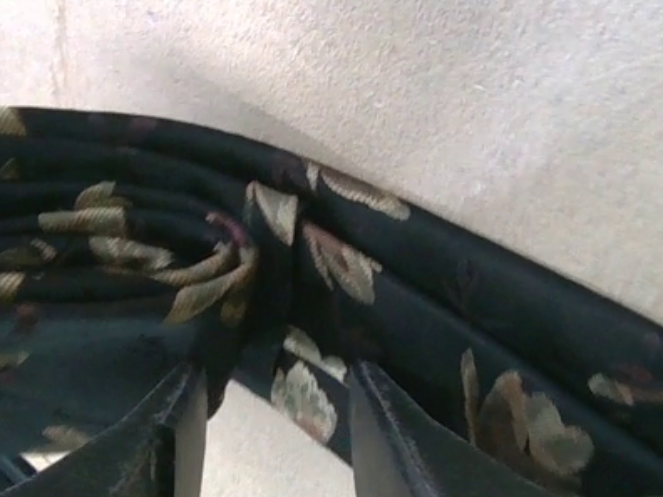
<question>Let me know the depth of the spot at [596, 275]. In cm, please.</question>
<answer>12.3 centimetres.</answer>
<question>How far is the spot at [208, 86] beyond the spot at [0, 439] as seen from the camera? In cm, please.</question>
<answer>2.5 centimetres.</answer>
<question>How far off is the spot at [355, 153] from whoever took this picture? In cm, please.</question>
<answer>14.5 centimetres.</answer>
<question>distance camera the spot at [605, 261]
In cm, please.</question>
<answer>12.1 centimetres.</answer>
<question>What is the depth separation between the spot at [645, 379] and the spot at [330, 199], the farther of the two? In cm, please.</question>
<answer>2.9 centimetres.</answer>
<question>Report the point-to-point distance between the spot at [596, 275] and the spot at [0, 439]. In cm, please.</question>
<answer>11.6 centimetres.</answer>
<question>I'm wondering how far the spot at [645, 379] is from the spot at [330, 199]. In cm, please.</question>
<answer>6.5 centimetres.</answer>
